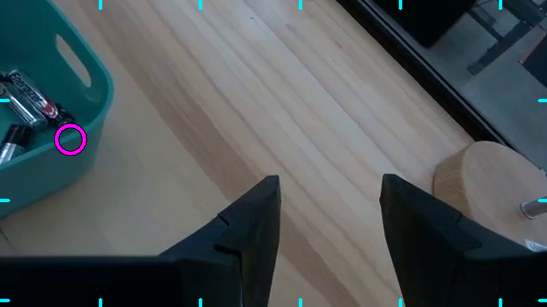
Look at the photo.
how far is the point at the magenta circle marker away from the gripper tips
around 0.104m
